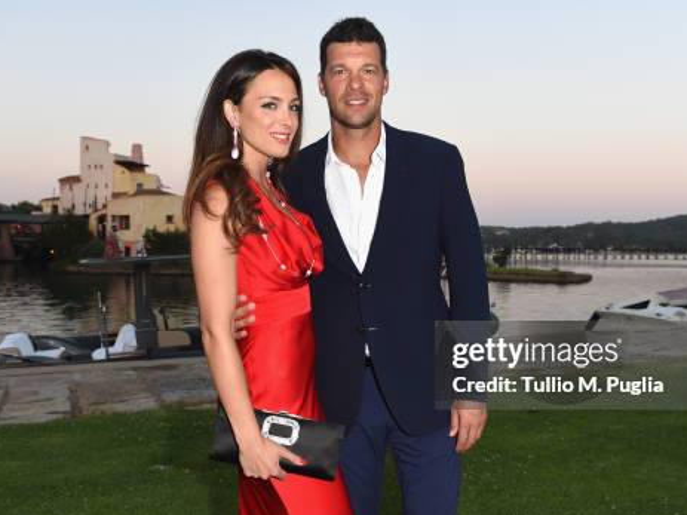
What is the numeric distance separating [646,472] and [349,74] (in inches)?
171

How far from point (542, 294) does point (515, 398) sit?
65.6 m

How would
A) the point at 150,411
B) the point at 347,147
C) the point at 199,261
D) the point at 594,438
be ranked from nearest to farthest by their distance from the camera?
the point at 199,261 → the point at 347,147 → the point at 594,438 → the point at 150,411

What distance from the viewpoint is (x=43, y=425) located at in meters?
7.41

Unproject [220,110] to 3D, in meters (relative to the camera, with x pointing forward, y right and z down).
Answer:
(2.50, -0.42, -0.50)

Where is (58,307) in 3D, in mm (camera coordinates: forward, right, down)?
(53178, -20477, 3624)

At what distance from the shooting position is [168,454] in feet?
20.9

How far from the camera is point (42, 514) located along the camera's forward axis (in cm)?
504

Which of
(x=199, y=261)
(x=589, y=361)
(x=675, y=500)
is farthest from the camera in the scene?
(x=589, y=361)

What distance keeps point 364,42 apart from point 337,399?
1.41 metres

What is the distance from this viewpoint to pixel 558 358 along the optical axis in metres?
12.9

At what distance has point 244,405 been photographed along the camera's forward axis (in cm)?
222

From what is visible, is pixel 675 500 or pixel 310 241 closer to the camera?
pixel 310 241

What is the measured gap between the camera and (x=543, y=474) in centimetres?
566

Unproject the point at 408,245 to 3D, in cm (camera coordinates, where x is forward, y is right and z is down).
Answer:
(294, 26, -5)

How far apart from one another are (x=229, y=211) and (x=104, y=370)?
29.5 ft

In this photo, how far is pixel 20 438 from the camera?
22.7ft

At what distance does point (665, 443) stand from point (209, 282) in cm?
557

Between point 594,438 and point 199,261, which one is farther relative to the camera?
point 594,438

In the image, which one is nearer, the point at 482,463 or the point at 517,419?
the point at 482,463

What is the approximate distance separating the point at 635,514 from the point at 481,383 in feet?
8.82

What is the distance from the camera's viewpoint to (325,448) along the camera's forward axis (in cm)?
223

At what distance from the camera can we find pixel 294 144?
8.98 ft
